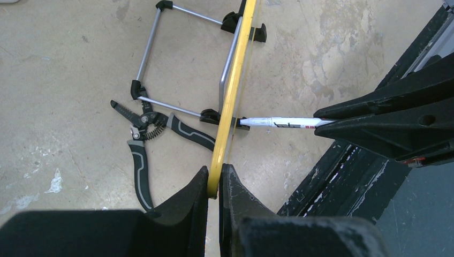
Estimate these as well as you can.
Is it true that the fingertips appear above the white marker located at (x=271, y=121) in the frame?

no

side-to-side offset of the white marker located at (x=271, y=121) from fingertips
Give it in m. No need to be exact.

0.05 meters to the right

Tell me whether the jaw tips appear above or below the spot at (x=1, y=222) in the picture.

above

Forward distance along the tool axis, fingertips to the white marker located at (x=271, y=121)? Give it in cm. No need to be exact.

7 centimeters

